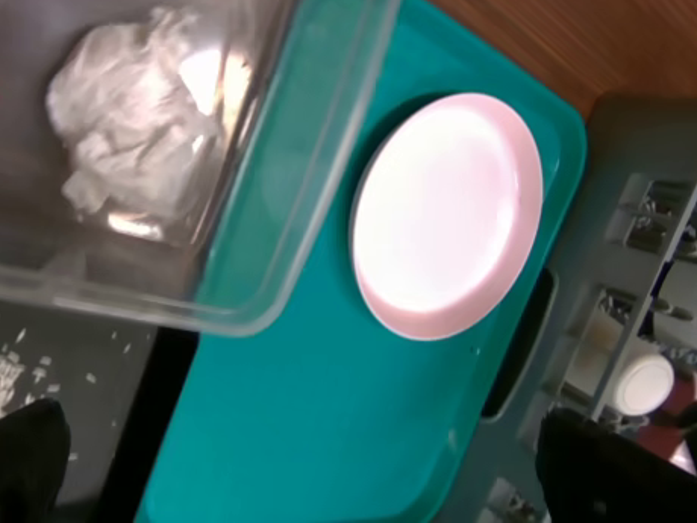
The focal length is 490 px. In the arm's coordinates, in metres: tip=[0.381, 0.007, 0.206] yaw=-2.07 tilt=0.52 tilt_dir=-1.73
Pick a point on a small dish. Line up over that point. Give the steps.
Small dish: pixel (449, 191)
Going straight down, the gripper lands at: (125, 217)
Offset right in the picture ≈ 0.240 m
Offset up in the picture ≈ -0.005 m, ignoring height (the point only appears above the landing spot because of the viewpoint)
Picture right, in the arm's axes = (cos(yaw), sin(yaw)) = (cos(-2.07), sin(-2.07)) = (-0.479, -0.878)
Picture up, in the arm's axes = (-sin(yaw), cos(yaw)) = (0.878, -0.479)
Move = offset right · picture right + offset up · picture up = 0.240 · (-0.479, -0.878) + (-0.005) · (0.878, -0.479) = (-0.119, -0.208) m
New position = tip + move = (0.381, 0.007) + (-0.119, -0.208) = (0.262, -0.201) m
Distance to move = √((-0.119)² + (-0.208)²) = 0.240 m
Lined up before moving (within 0.02 m)? 0.240 ≥ 0.02, so no
